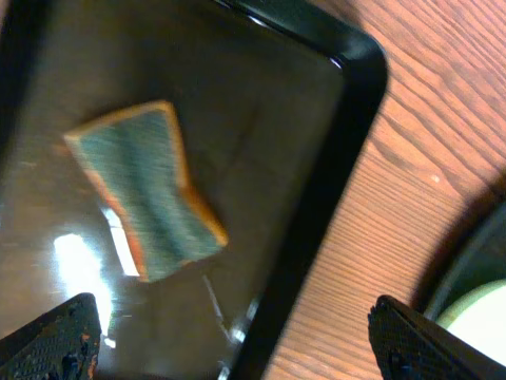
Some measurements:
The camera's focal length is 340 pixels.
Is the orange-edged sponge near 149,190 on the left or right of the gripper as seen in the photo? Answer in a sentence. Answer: For alignment with the orange-edged sponge near 149,190, the direction of travel is left.
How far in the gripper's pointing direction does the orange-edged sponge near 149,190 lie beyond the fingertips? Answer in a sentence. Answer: Measured along the approach axis, the fingertips are short of the orange-edged sponge near 149,190 by 3.6 inches.
